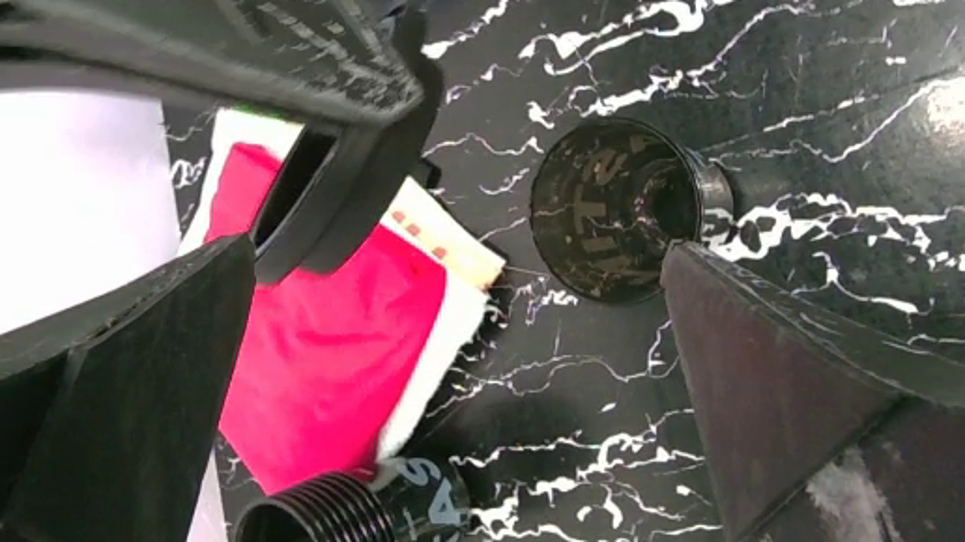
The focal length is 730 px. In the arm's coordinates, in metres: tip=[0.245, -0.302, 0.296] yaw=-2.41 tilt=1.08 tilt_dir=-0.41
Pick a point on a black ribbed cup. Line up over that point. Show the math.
Black ribbed cup: at (341, 541)
Where the gripper would land: (796, 236)
Error right in the picture ≈ -0.199 m
Error up in the picture ≈ -0.165 m
Picture right, in the arm's axes = (cos(yaw), sin(yaw)) = (cos(-2.41), sin(-2.41)) = (-0.744, -0.668)
Picture up, in the arm's axes = (-sin(yaw), cos(yaw)) = (0.668, -0.744)
Move = error right × picture right + error up × picture up = -0.199 × (-0.744, -0.668) + (-0.165) × (0.668, -0.744) = (0.038, 0.256) m
Goal = tip + move = (0.245, -0.302) + (0.038, 0.256) = (0.283, -0.046) m
Length of the move = √(0.038² + 0.256²) = 0.259 m
Lined up already (within 0.02 m)? 0.259 ≥ 0.02, so no
